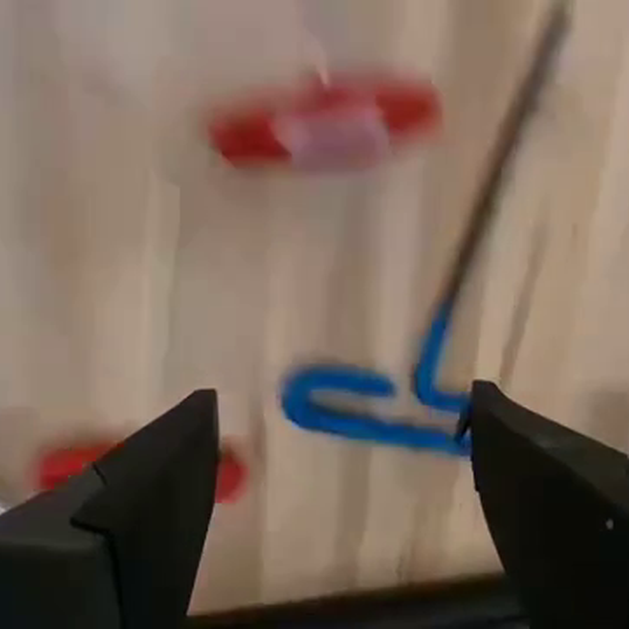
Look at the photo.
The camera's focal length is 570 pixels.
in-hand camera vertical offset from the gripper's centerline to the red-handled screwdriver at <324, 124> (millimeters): up: 52
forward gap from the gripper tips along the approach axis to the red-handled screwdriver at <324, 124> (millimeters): 109
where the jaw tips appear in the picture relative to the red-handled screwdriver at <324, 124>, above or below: below
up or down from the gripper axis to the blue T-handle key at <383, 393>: down
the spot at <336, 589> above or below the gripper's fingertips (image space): below
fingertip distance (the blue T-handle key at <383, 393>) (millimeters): 133
